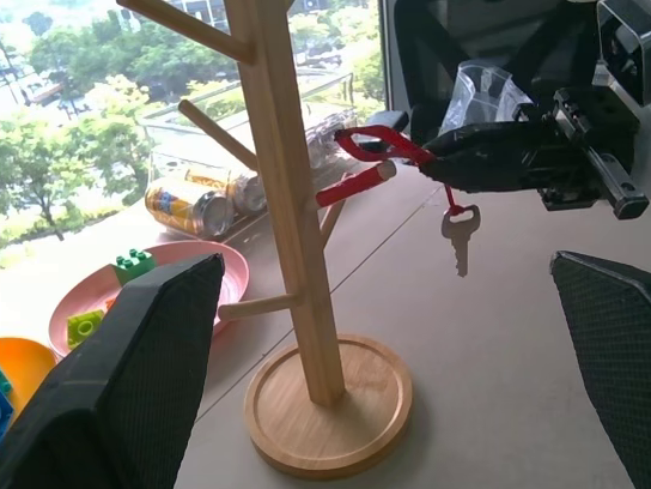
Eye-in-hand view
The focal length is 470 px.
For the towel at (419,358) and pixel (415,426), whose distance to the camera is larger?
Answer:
Towel not visible.
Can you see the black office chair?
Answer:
Yep.
